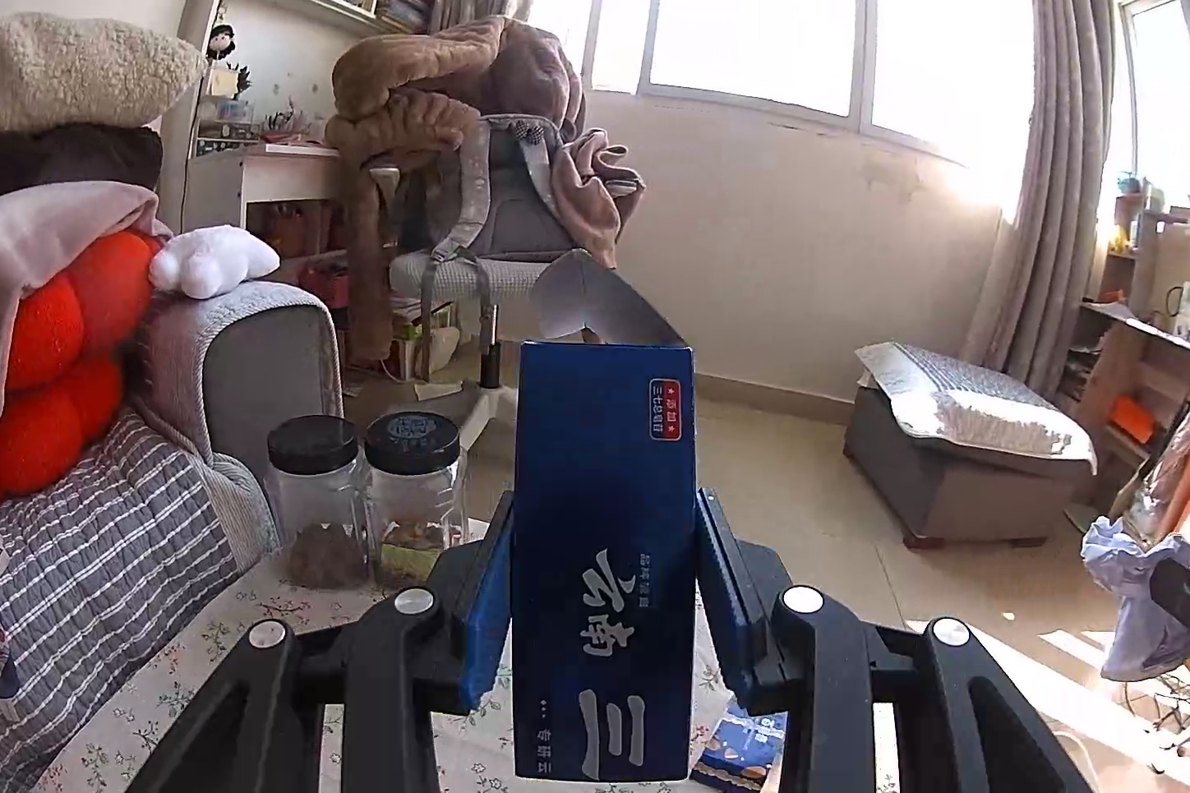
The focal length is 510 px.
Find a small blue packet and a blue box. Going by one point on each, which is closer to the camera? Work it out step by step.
Small blue packet: pixel (742, 749), depth ≈ 30.1 cm
Blue box: pixel (604, 552), depth ≈ 10.1 cm
Depths: 10.1 < 30.1
Closer: blue box
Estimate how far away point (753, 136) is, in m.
1.551
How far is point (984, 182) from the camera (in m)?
1.378
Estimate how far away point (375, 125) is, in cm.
90.6
